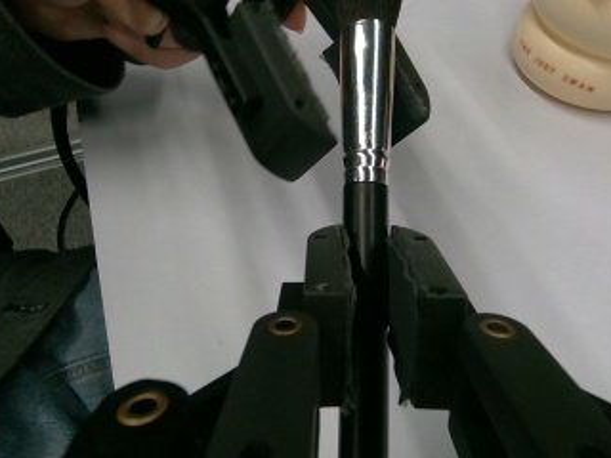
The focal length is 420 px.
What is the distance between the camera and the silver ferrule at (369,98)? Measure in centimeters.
9.6 cm.
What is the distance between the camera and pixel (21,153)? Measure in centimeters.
100.3 cm.
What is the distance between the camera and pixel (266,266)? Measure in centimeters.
19.9 cm.
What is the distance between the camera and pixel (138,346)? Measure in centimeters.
18.2 cm.
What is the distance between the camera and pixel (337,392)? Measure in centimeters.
7.4 cm.
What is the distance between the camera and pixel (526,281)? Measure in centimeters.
18.7 cm.
